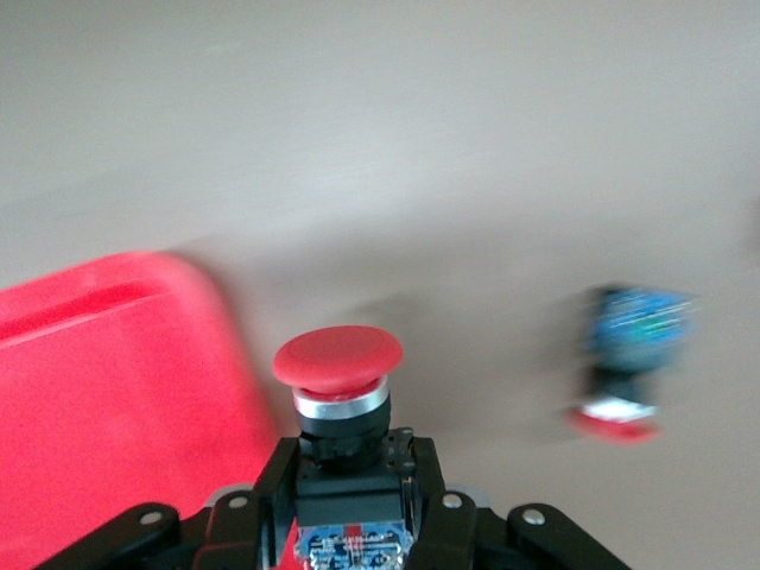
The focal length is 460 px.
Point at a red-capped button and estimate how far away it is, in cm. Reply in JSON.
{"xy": [334, 359], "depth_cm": 13.5}
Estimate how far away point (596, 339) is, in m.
0.232
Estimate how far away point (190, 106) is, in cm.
22.8
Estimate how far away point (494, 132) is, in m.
0.235
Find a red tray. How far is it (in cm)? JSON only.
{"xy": [133, 404], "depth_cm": 24.8}
